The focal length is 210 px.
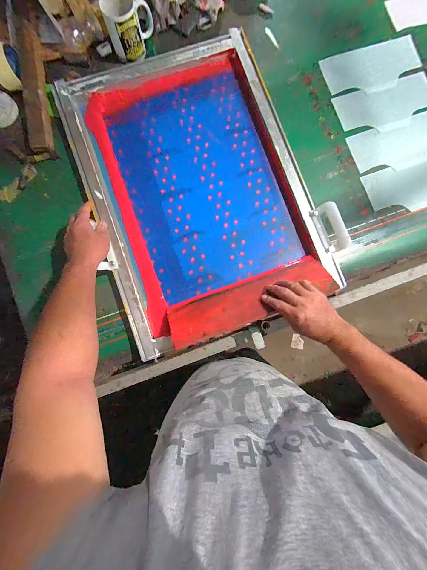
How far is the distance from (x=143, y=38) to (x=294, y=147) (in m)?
0.513

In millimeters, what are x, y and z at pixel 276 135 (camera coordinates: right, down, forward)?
(168, -396, 553)

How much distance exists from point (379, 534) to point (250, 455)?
118 mm

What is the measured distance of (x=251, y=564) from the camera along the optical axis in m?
0.148

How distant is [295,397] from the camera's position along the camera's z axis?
34.3 cm

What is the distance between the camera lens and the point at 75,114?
546 millimetres

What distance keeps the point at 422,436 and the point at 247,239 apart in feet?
1.580

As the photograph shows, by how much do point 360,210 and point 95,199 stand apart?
0.703 meters

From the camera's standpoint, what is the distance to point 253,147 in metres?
0.572

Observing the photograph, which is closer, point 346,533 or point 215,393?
point 346,533

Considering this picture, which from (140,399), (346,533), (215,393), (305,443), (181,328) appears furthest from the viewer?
(140,399)

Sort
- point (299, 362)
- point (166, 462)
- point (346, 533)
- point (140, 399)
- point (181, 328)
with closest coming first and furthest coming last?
1. point (346, 533)
2. point (166, 462)
3. point (181, 328)
4. point (140, 399)
5. point (299, 362)

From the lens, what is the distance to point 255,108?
568 millimetres

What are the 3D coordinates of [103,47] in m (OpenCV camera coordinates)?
(-0.304, -0.652, 0.572)

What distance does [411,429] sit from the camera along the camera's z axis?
33.4 centimetres

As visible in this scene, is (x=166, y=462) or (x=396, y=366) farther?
(x=396, y=366)

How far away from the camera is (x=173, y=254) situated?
54.4 cm

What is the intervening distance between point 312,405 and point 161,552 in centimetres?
26.2

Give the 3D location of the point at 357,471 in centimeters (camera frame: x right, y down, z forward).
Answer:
(14.5, 18.7, 20.9)

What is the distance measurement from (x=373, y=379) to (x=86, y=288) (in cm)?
54.5

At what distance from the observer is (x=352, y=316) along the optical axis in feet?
5.466

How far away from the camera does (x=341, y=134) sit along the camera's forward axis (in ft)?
1.898

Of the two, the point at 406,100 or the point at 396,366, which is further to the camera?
the point at 406,100
